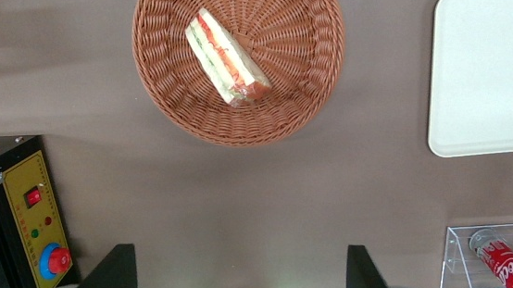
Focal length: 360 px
the woven basket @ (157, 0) distance along gripper axis: 361 mm.
the woven basket L/R of the fingertips: Left.
